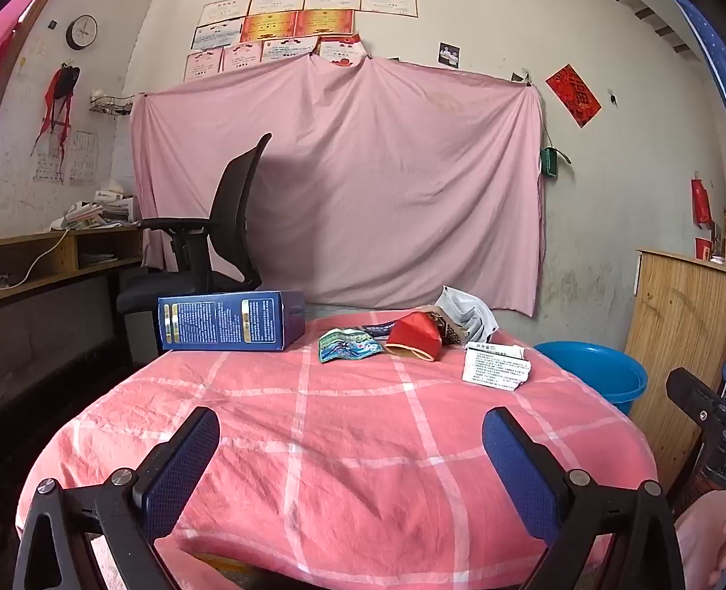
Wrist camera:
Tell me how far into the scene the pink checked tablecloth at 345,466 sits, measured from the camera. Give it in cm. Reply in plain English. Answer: 19.6 cm or so.
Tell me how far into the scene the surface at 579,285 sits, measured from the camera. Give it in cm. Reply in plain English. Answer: Estimated at 142.4 cm.
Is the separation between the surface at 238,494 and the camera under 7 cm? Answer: Nope
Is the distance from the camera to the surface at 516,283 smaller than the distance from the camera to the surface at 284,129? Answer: Nope
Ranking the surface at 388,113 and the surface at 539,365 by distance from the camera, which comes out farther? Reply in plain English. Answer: The surface at 388,113 is the more distant one.
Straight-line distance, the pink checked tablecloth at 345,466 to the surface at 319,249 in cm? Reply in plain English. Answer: ~113.8 cm
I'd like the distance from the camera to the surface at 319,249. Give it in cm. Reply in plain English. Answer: Approximately 127.8 cm.
